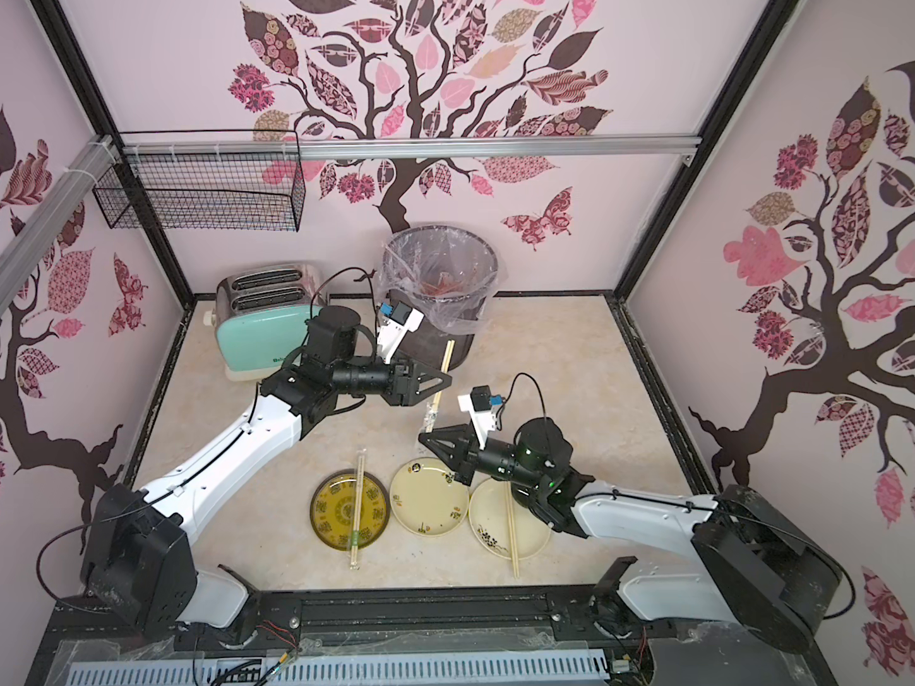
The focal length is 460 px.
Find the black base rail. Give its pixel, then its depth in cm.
(406, 615), 76.6 cm
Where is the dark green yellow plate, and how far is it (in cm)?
(333, 500), 88.3 cm
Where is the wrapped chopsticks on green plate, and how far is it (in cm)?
(360, 481), 88.3 cm
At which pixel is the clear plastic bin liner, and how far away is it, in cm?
(449, 272), 107.0 cm
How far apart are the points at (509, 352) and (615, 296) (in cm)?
39.4
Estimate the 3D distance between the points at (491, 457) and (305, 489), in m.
0.394
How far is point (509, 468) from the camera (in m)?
0.701
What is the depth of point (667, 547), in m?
0.525
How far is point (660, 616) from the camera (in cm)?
61.1
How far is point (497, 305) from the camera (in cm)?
123.3
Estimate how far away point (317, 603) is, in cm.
78.2
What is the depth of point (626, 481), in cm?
91.7
